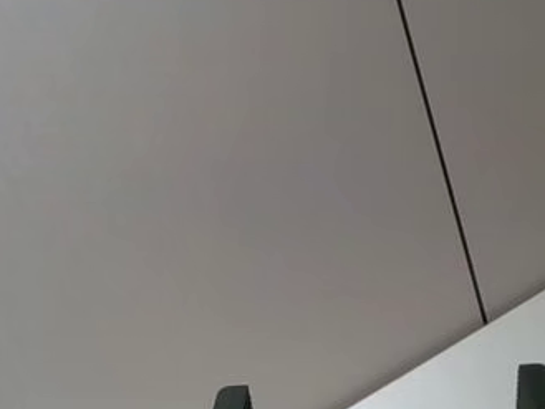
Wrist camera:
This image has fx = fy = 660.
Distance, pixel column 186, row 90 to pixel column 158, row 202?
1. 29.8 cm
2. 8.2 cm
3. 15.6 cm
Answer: 2. 8.2 cm
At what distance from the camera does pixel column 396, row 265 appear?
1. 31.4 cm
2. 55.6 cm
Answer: 2. 55.6 cm
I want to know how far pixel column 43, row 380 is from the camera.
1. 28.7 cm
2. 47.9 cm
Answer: 2. 47.9 cm
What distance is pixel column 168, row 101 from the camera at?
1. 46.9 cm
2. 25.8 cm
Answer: 1. 46.9 cm
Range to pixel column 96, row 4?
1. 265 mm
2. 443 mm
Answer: 2. 443 mm
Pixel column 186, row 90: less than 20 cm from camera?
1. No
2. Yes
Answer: 1. No
